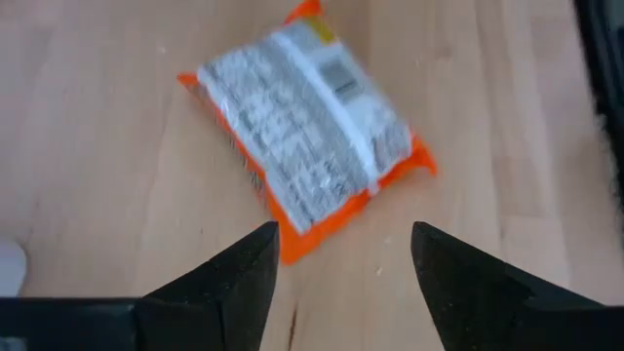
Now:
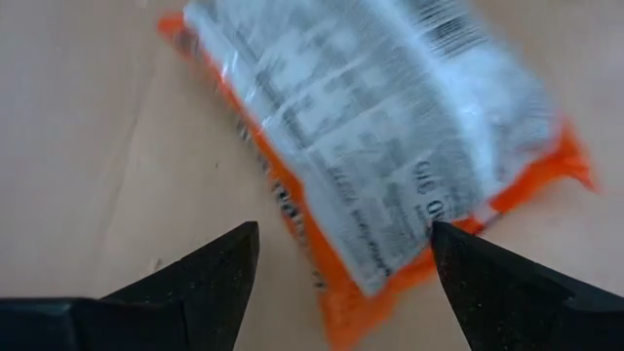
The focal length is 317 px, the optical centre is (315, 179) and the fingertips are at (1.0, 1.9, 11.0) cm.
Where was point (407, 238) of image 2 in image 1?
[322, 206]
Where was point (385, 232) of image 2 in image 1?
[311, 199]
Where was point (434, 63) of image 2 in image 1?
[338, 107]
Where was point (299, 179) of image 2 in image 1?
[262, 170]
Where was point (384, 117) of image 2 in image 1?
[308, 137]
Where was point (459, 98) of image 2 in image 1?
[352, 126]
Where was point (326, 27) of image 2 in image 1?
[279, 88]
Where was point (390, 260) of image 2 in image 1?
[314, 214]
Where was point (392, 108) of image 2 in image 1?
[312, 133]
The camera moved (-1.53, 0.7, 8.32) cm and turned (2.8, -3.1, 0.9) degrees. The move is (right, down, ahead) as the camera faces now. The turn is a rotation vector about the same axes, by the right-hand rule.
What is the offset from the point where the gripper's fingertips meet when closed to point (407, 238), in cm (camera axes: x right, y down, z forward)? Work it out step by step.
Match in image 1: (322, 206)
Lens distortion: small
Without the rotation = (322, 206) rotated by (-2.8, 3.1, -0.9) degrees = (340, 222)
Shift in x = 340 - 407 = -67 px
Pixels from centre = 340 - 315 = 25 px
Depth = (focal length * move right - pixels from centre * move ahead) / shift = (317 * (-1.53) - 25 * 8.32) / (-67) = (-485.01 - 208) / (-67) = -693.01 / (-67) = 10.3 cm
Right of the camera = (x - centre x) * depth / focal length = (407 - 315) * 10.3 / 317 = 3.0 cm
Down from the camera = (y - centre y) * depth / focal length = (238 - 179) * 10.3 / 317 = 1.9 cm
Offset = (right, down, depth) - fingertips = (3.0, 1.9, 10.3) - (1.0, 1.9, 11.0) = (2.0, 0.0, -0.7) cm
Is that point where the fingertips would close? yes
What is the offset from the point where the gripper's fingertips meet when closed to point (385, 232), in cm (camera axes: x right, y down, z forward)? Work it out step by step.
Match in image 1: (311, 199)
Lens distortion: small
Without the rotation = (311, 199) rotated by (-2.8, 3.1, -0.9) degrees = (329, 215)
Shift in x = 329 - 385 = -56 px
Pixels from centre = 329 - 315 = 14 px
Depth = (focal length * move right - pixels from centre * move ahead) / shift = (317 * (-1.53) - 14 * 8.32) / (-56) = (-485.01 - 116.48) / (-56) = -601.49 / (-56) = 10.7 cm
Right of the camera = (x - centre x) * depth / focal length = (385 - 315) * 10.7 / 317 = 2.4 cm
Down from the camera = (y - centre y) * depth / focal length = (232 - 179) * 10.7 / 317 = 1.8 cm
Offset = (right, down, depth) - fingertips = (2.4, 1.8, 10.7) - (1.0, 1.9, 11.0) = (1.4, -0.1, -0.3) cm
Is that point where the fingertips would close? yes
